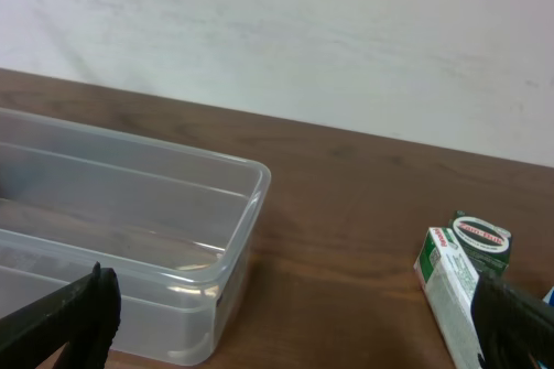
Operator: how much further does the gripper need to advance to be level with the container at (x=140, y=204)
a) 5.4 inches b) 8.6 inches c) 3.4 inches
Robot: b
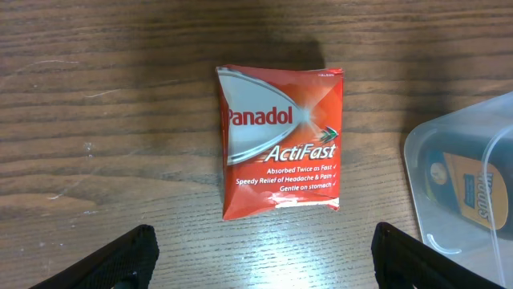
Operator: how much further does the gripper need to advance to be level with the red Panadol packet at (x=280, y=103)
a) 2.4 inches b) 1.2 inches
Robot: a
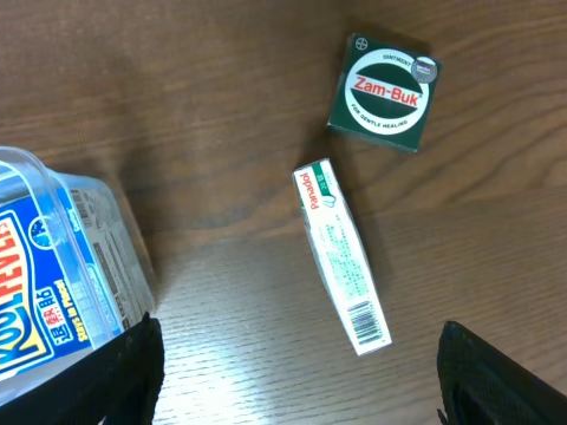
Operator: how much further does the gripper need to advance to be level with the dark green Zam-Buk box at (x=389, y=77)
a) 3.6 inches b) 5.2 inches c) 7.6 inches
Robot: c
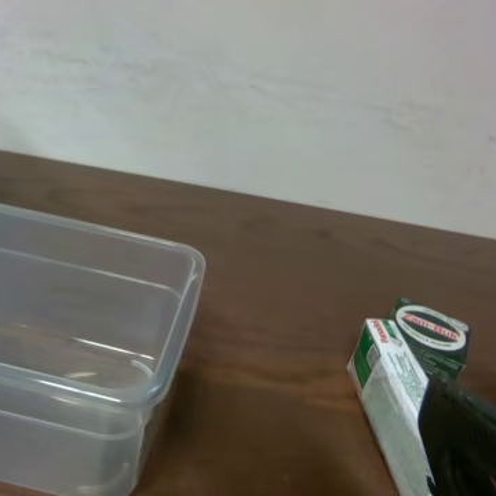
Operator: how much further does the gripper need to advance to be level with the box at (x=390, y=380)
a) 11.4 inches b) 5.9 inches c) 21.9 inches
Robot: b
